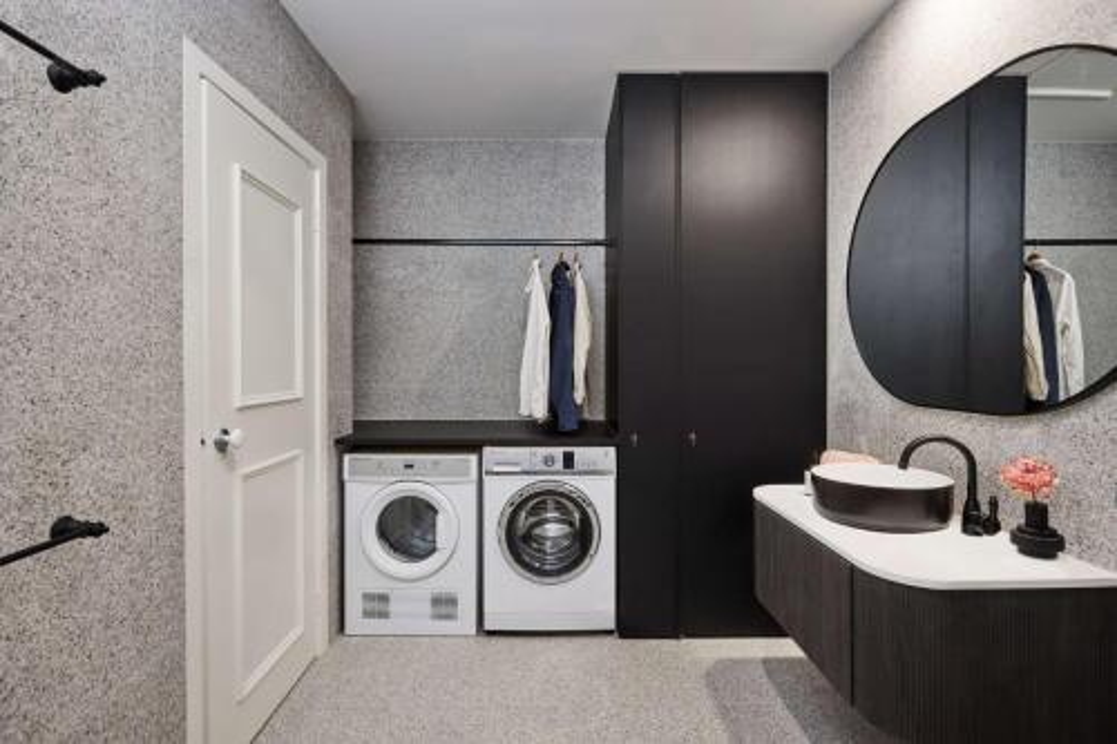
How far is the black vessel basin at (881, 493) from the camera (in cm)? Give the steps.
Opposite edges: (810, 490), (954, 502)
Physical span ≈ 38.9 cm
Span in pixels = sqrt((954 - 810)^2 + (502 - 490)^2) = 144 px
Focal length ≈ 600 px
Depth = focal length * physical span / span in pixels = 600 * 38.9 / 144 = 162.1 cm
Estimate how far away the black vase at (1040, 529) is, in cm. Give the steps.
Opposite edges: (1037, 499), (1037, 558)
Physical span ≈ 14.1 cm
Span in pixels = 558 - 499 = 59 px
Depth = focal length * physical span / span in pixels = 600 * 14.1 / 59 = 143.4 cm
